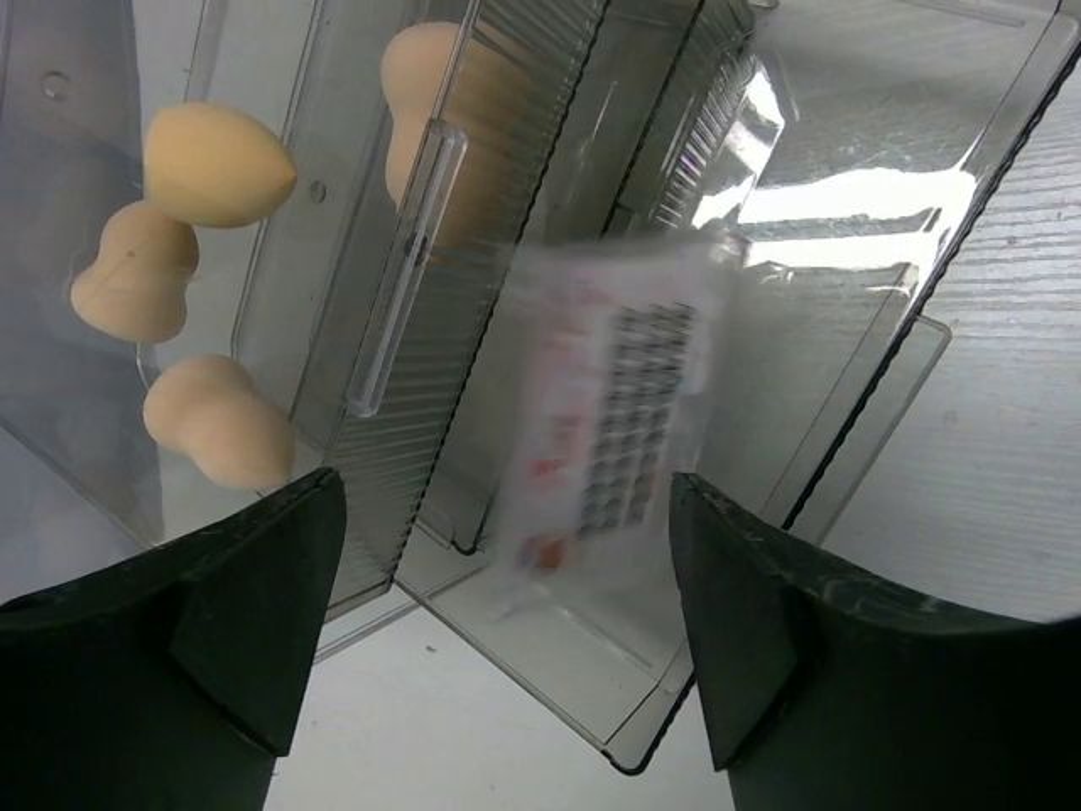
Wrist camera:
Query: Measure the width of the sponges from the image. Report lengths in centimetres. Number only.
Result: 4.9
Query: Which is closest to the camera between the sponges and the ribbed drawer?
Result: sponges
